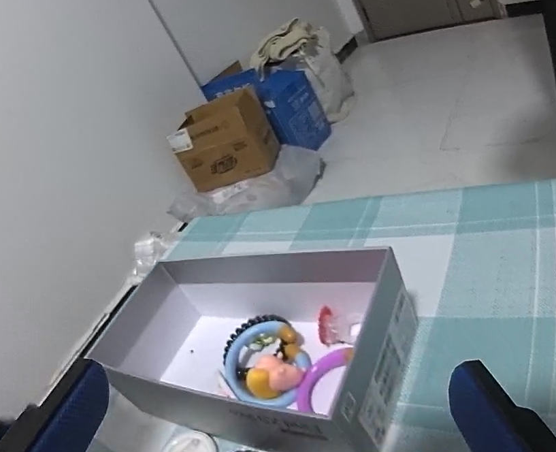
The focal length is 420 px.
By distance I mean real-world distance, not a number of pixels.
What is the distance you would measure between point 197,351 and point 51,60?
3.384 feet

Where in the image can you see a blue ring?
(239, 346)

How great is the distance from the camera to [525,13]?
179.4cm

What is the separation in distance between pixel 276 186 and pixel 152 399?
3.210 ft

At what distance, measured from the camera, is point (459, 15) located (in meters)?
2.017

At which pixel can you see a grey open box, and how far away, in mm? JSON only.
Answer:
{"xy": [377, 367], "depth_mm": 178}

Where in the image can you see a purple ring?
(326,376)

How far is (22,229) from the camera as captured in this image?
0.918m

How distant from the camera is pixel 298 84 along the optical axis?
139.1 cm

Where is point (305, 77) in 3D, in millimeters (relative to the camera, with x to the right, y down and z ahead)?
(98, -523, 1420)

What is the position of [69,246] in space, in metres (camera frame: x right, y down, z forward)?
(-0.558, 0.050, 1.024)

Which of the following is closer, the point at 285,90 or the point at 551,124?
the point at 551,124

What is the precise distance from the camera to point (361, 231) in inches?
13.02

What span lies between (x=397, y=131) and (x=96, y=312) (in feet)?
3.614

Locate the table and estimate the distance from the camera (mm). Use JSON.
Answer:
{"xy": [508, 286], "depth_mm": 220}

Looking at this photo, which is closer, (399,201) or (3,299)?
(399,201)

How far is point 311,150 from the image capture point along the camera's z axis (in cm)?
133.5

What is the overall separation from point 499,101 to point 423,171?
452mm

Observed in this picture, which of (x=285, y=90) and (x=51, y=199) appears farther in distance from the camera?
(x=285, y=90)

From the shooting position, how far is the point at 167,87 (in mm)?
1298

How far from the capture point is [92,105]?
108.0 cm
